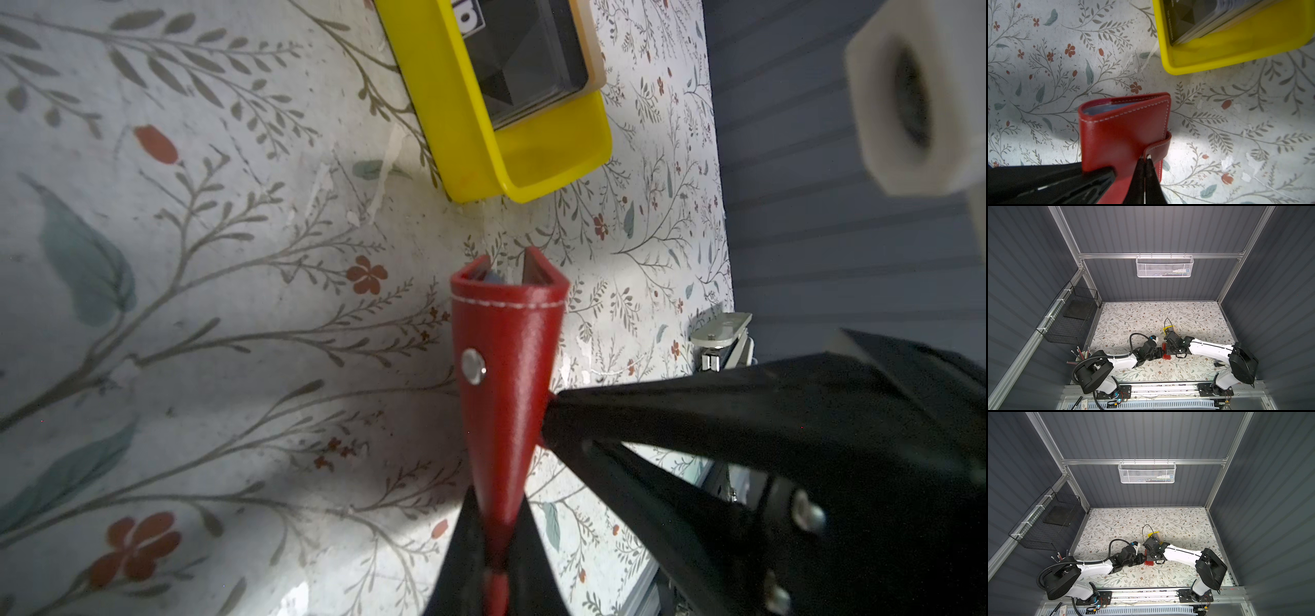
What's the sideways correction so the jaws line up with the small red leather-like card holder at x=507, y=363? right by 0.4 centimetres
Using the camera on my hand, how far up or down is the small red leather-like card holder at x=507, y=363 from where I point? up by 4.9 centimetres
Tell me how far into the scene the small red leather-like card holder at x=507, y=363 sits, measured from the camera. roughly 6.7 centimetres
